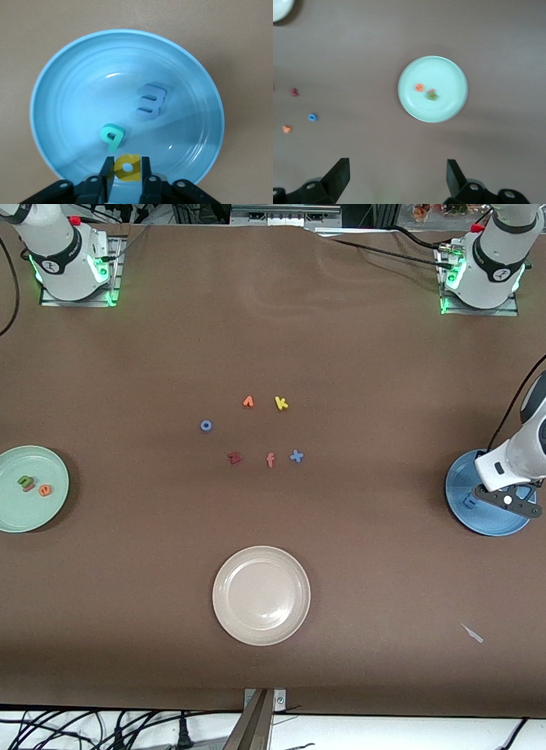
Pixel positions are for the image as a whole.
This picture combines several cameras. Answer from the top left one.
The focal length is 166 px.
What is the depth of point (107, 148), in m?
0.194
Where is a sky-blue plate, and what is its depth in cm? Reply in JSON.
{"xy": [64, 85], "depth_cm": 17.3}
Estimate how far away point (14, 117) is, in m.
0.201
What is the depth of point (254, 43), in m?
0.160
